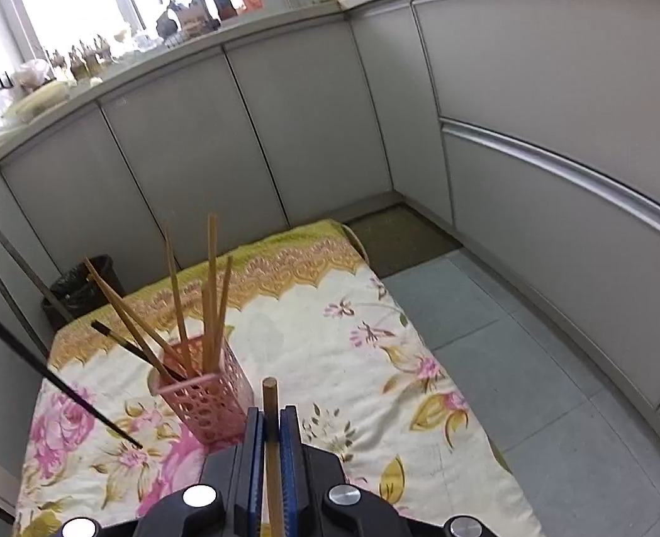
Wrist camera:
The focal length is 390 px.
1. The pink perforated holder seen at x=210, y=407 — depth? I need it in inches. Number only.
14.2
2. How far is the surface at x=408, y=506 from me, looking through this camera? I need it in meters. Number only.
0.283
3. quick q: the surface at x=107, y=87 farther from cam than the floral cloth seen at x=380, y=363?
yes
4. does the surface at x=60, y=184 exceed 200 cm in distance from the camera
no
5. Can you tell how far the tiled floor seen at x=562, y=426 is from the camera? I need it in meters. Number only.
0.598
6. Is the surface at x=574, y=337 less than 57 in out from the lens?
yes
